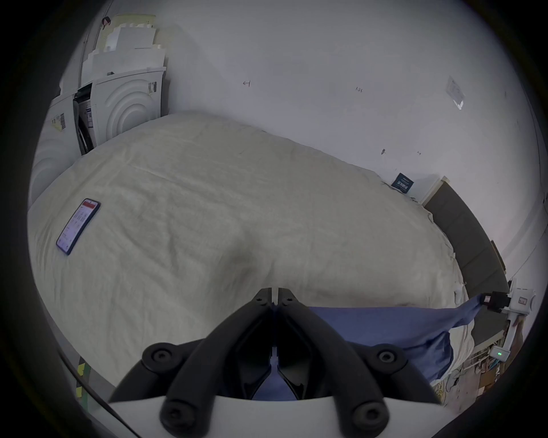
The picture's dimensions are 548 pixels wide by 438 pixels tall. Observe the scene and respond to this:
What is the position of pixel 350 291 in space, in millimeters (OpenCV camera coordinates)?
(166, 158, 307)

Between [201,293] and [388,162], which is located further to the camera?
[388,162]

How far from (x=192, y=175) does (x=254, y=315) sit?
0.434 m

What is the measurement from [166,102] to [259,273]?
1381 mm

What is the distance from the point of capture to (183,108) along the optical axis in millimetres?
878

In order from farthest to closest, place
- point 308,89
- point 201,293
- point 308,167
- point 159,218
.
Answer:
point 308,89, point 308,167, point 159,218, point 201,293

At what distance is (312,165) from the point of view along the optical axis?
675 millimetres

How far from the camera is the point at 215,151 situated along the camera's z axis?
530mm

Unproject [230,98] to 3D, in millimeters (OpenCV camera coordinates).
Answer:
(-279, -773, 820)

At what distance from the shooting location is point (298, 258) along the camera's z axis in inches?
12.99

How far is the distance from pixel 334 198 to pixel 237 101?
2.823 ft

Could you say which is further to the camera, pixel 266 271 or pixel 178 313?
pixel 266 271

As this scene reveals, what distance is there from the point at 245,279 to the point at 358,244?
12.76 inches

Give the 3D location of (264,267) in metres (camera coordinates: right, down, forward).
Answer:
(-0.020, 0.090, 0.296)

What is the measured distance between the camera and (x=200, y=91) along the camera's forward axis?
78.9 centimetres

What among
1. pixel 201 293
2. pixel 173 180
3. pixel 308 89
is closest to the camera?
pixel 201 293

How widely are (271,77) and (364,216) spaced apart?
897mm

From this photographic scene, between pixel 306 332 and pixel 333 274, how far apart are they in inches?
11.69

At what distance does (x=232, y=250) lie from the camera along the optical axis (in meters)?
0.300

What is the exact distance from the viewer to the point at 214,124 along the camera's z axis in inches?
28.99

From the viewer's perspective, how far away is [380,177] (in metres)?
0.957

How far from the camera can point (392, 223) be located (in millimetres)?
560

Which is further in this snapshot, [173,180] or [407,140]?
[407,140]
